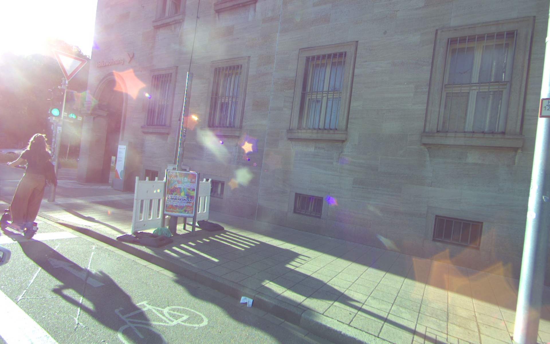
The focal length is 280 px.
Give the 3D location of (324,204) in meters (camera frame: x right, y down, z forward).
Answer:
(1.23, 0.60, 7.23)

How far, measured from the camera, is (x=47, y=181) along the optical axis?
5019mm

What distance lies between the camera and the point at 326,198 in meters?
7.20

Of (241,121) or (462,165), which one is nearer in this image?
(462,165)

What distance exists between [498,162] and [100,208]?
9.68 m

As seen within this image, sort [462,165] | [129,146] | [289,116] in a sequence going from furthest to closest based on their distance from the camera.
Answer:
1. [129,146]
2. [289,116]
3. [462,165]

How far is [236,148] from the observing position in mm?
8850

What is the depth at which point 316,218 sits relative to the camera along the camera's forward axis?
7297 mm

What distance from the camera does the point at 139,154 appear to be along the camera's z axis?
449 inches

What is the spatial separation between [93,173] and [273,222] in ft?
34.9

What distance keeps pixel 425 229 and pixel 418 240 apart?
27 cm

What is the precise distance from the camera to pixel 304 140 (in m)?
7.55

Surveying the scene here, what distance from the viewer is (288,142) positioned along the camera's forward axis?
7858 mm

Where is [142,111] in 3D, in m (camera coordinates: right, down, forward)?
(-5.45, -2.65, 11.49)

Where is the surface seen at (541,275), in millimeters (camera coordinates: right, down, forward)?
(2767, 964, 2949)

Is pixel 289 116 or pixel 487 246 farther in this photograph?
pixel 289 116

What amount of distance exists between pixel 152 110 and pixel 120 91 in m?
5.09

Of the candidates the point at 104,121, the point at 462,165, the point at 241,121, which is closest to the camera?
the point at 462,165

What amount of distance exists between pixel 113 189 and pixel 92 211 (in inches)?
191

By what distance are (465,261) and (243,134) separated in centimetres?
638

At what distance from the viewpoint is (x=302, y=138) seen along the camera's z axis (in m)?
7.55

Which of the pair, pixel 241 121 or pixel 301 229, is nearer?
pixel 301 229

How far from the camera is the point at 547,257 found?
2971mm
